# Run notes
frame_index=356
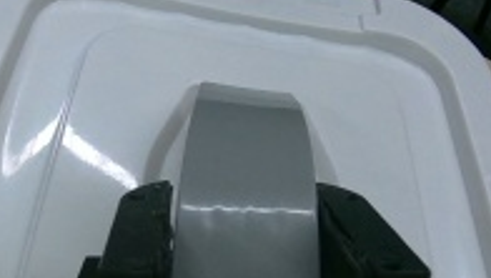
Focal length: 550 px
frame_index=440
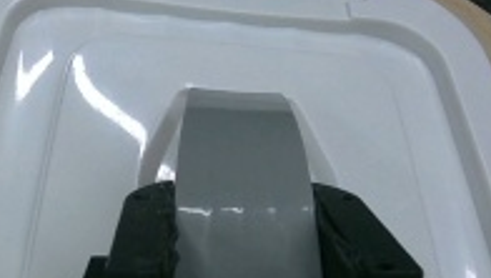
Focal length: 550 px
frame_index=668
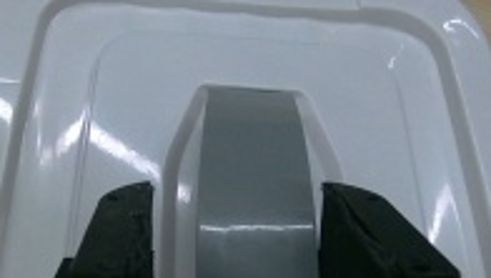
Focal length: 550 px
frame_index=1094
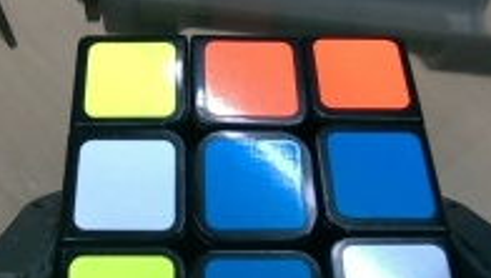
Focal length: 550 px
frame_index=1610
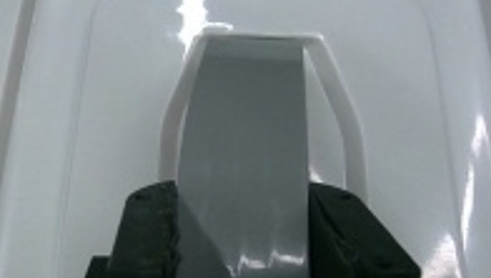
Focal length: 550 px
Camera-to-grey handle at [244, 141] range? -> 9.1 cm
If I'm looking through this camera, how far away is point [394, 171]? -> 14.9 cm
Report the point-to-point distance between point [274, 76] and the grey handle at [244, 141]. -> 1.7 cm
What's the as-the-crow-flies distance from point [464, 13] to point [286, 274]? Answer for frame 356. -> 162.2 cm
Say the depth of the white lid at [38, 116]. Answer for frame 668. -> 16.4 cm
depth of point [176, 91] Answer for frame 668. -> 17.9 cm
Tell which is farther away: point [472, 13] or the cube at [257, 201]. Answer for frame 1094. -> point [472, 13]
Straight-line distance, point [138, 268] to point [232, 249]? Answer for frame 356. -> 2.1 cm
